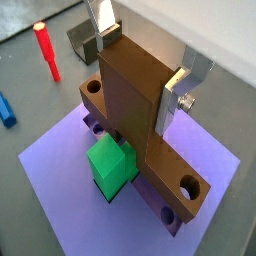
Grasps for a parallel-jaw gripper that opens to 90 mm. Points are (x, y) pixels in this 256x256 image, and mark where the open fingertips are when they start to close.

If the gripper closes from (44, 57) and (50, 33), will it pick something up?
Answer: Yes

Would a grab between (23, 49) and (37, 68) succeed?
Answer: No

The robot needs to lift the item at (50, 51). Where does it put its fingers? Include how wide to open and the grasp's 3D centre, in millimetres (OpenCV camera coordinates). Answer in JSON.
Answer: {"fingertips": [[34, 49], [56, 41]], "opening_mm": 44, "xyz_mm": [-165, -131, 322]}

